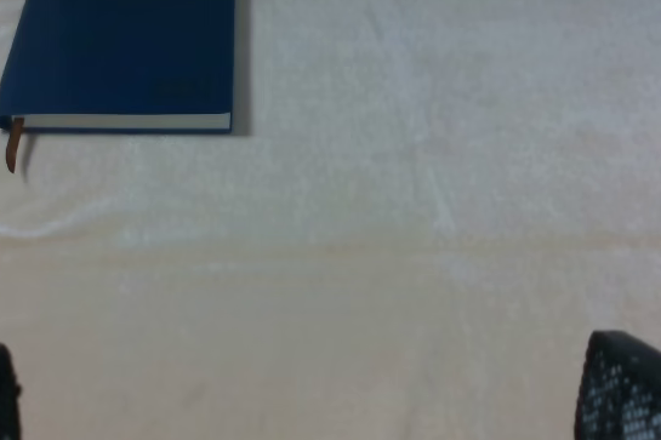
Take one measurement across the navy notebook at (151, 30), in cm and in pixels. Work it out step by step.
True size ≈ 15.4 cm
Endpoints: (17, 30), (233, 30)
Apparent size = 233 - 17 = 216 px
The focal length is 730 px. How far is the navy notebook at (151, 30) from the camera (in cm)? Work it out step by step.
Distance from the camera = focal length · true size / apparent size = 730 · 15.4 / 216 = 52.0 cm
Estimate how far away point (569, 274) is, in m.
0.43
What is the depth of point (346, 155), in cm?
48.5
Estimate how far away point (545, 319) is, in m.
0.41
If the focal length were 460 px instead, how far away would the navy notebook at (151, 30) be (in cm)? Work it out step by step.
Distance from the camera = focal length · true size / apparent size = 460 · 15.4 / 216 = 32.8 cm
